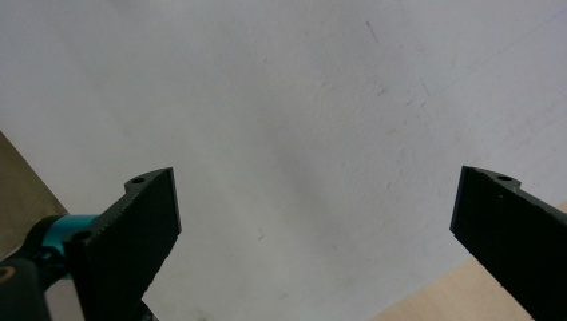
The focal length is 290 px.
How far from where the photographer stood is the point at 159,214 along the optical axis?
8.8 cm

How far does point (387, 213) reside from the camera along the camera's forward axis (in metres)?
0.208

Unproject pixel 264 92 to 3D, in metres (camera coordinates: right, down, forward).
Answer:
(-0.012, -0.044, 0.191)

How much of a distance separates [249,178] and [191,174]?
39mm

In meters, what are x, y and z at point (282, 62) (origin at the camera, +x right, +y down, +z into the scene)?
(0.000, -0.064, 0.189)

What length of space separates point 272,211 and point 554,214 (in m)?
0.158

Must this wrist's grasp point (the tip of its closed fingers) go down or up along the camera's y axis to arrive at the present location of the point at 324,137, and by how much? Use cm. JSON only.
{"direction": "up", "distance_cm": 2.2}

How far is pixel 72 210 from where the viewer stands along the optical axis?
0.648ft

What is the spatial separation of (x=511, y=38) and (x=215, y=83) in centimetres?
19.9

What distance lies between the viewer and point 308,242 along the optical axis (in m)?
0.209

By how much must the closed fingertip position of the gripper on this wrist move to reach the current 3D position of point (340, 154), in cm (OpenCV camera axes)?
(3.0, -1.0, 8.8)

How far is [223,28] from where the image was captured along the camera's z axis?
0.184m

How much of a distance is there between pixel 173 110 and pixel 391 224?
0.560 feet

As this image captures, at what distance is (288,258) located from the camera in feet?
0.690

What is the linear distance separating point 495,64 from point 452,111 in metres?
0.041

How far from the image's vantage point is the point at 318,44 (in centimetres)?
18.8

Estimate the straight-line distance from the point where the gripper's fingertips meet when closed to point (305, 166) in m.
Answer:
0.088

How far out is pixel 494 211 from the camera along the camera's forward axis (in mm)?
80

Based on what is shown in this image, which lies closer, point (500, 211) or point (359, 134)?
point (500, 211)

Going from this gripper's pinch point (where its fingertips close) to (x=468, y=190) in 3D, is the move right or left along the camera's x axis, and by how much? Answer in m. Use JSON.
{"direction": "right", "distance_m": 0.050}

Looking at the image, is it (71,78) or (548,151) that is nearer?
(71,78)

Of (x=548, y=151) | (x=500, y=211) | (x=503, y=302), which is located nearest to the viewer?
(x=500, y=211)

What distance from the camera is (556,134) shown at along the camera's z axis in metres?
0.204

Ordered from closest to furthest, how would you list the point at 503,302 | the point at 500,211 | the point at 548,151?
the point at 500,211, the point at 548,151, the point at 503,302

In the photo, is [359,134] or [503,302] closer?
[359,134]

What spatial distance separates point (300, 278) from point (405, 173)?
10.8cm

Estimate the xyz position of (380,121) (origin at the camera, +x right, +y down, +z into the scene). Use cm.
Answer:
(6.6, -2.7, 19.8)
